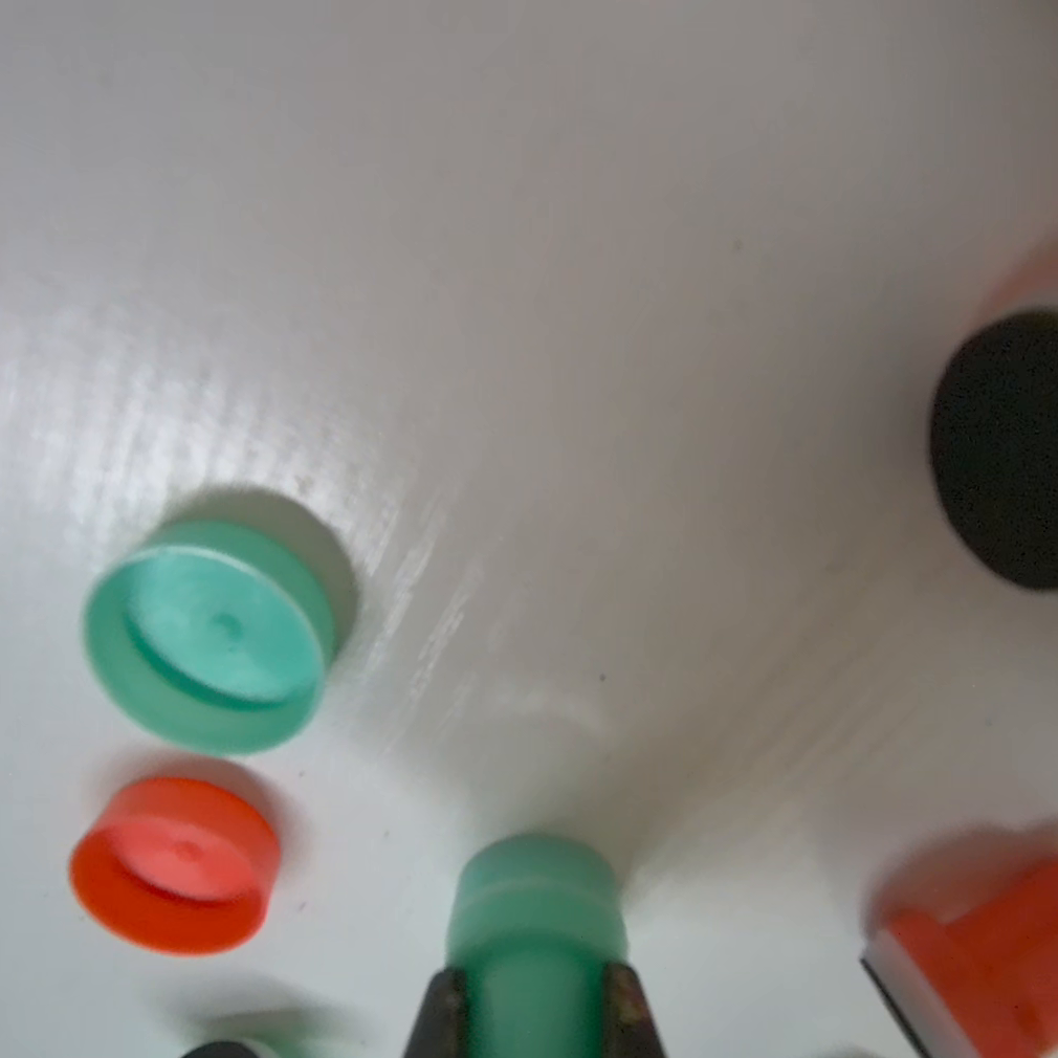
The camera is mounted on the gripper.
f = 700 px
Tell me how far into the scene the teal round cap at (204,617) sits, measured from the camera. 76 millimetres from the camera.
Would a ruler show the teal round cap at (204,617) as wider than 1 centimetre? yes
